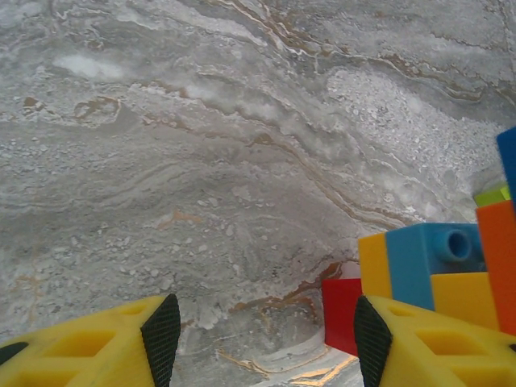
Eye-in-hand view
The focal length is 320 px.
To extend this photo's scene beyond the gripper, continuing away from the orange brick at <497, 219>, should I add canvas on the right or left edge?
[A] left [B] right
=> A
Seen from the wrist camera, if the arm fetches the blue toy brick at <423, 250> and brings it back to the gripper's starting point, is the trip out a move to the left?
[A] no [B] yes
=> A
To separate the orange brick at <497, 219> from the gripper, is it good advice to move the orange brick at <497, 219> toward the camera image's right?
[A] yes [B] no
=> A
